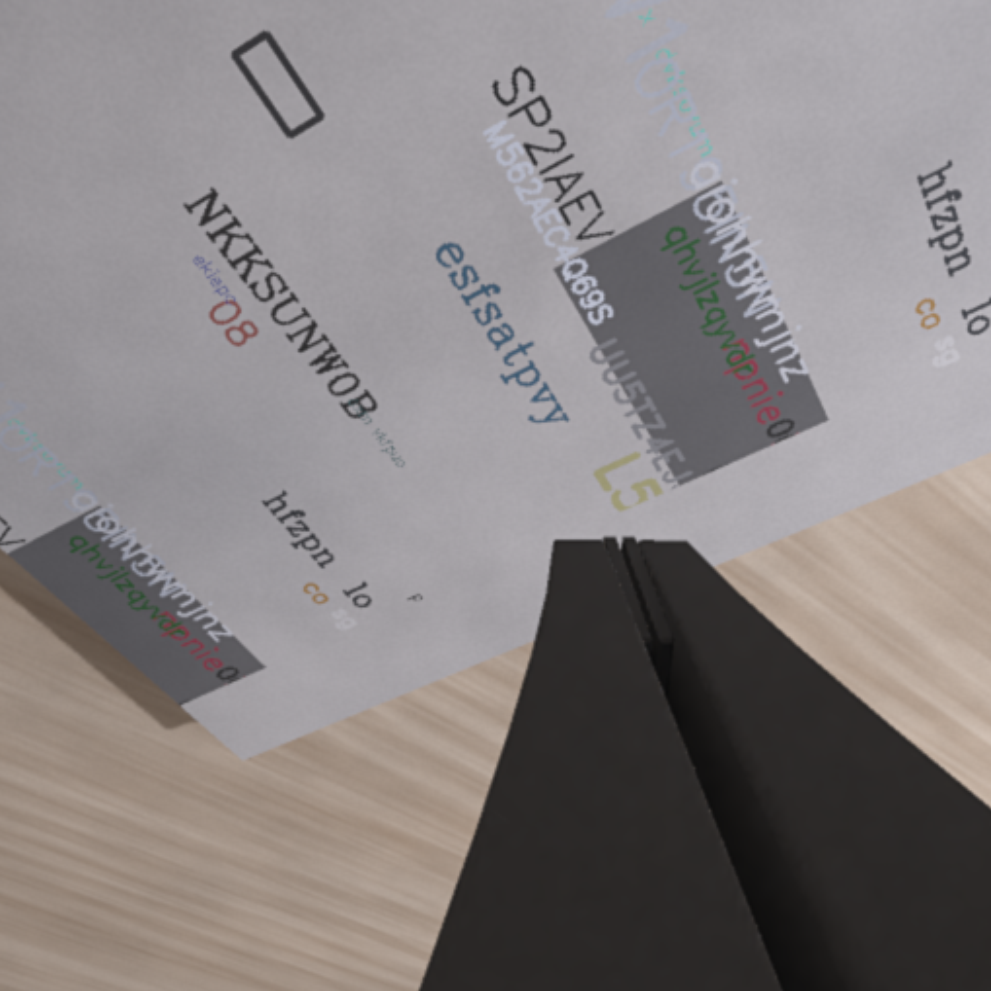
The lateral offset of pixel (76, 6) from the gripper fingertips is 7.0 cm to the left.
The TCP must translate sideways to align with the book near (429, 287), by 2.1 cm to the left.
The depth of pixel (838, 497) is 22.3 cm.
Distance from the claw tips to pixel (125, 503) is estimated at 11.7 cm.
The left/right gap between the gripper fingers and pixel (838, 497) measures 5.8 cm to the right.
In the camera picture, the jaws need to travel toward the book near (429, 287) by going up.
